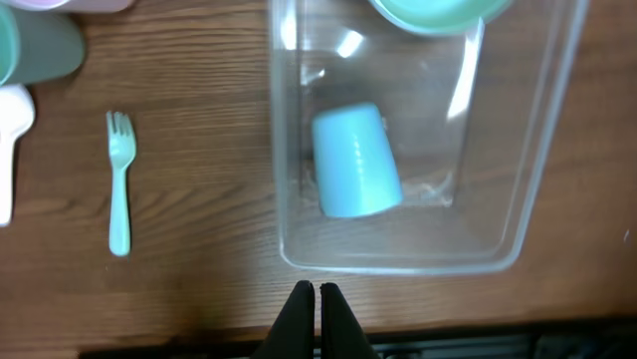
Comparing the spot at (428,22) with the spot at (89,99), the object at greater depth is the spot at (89,99).
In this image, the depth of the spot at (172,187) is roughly 33.3 cm.
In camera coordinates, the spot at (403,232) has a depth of 35.1 cm.
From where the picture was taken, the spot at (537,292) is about 37.7 cm away.
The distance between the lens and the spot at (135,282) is 37.2 cm.
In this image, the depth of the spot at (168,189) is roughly 33.4 cm.
